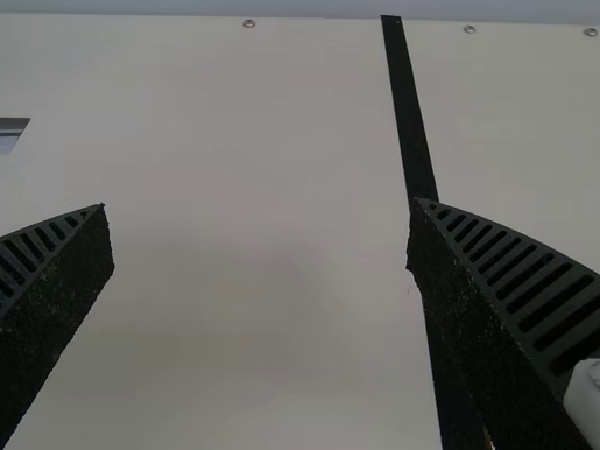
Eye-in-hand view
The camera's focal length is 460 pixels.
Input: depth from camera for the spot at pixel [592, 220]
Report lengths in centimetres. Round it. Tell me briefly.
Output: The spot at pixel [592, 220] sits 36 cm from the camera.
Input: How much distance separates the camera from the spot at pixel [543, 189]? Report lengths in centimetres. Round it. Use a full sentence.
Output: The z-distance from the camera to the spot at pixel [543, 189] is 37 cm.
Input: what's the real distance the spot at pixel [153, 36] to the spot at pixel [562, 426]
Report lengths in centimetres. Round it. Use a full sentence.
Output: The vector from the spot at pixel [153, 36] to the spot at pixel [562, 426] has a length of 55 cm.
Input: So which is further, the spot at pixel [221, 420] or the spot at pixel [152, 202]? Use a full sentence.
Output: Between the spot at pixel [221, 420] and the spot at pixel [152, 202], the one lying at greater depth is the spot at pixel [152, 202].
